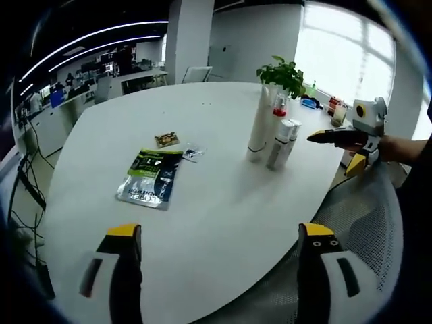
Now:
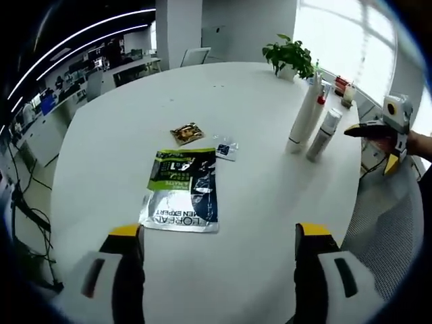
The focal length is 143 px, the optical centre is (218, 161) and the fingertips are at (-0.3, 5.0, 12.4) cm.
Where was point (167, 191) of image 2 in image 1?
[139, 177]
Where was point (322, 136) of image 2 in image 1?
[276, 144]
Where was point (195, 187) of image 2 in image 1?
[159, 176]
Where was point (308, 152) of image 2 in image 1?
[268, 161]
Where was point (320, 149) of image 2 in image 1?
[278, 158]
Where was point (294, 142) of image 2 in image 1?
[252, 151]
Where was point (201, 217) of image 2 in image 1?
[157, 196]
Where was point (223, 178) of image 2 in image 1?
[184, 174]
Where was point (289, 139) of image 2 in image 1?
[248, 148]
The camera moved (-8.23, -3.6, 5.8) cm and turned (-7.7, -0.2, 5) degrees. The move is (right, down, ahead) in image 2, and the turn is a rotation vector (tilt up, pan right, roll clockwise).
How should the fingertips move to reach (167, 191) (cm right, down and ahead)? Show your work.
Same point in image 1: (139, 177)
Lens distortion: too large to triangulate
Depth ≈ 21.5 cm
Right of the camera ≈ -8.3 cm
Down from the camera ≈ 4.8 cm
Offset = (right, down, depth) - fingertips = (-8.3, 4.8, 21.5) - (-0.3, 5.0, 12.4) = (-8.0, -0.2, 9.1) cm
Would closing now pinch that exact spot? no
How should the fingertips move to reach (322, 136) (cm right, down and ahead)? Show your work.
Same point in image 1: (276, 144)
Lens distortion: too large to triangulate
Depth ≈ 22.2 cm
Right of the camera ≈ 20.2 cm
Down from the camera ≈ -4.9 cm
Offset = (right, down, depth) - fingertips = (20.2, -4.9, 22.2) - (-0.3, 5.0, 12.4) = (20.5, -9.9, 9.8) cm
Would closing now pinch that exact spot? no
